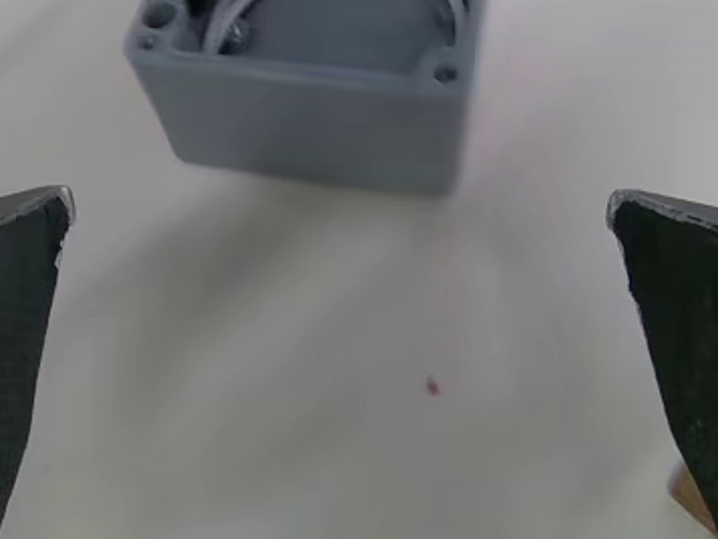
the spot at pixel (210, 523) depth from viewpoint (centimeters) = 15.4
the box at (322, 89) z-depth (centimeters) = 14.7
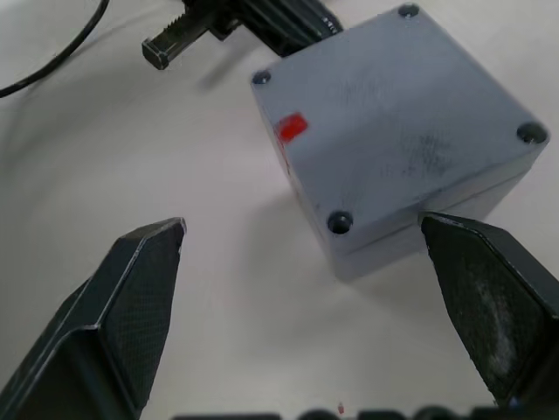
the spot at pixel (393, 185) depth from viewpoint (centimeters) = 10.0
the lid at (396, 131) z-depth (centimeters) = 10.6
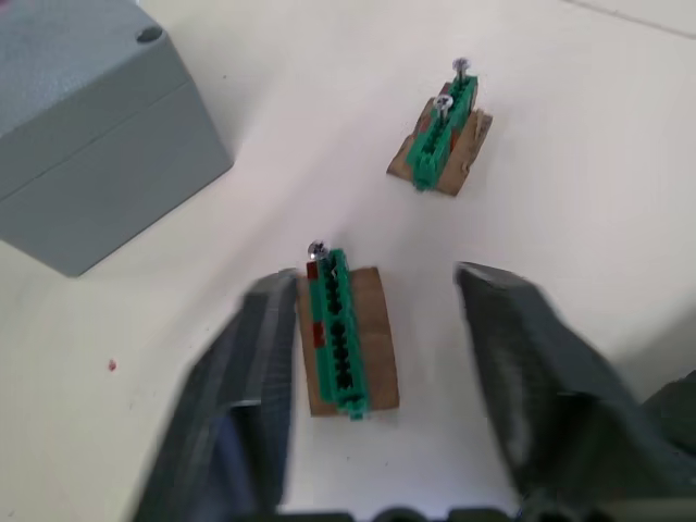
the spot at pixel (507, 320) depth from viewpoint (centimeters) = 7.6
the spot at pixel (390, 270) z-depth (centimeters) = 13.7
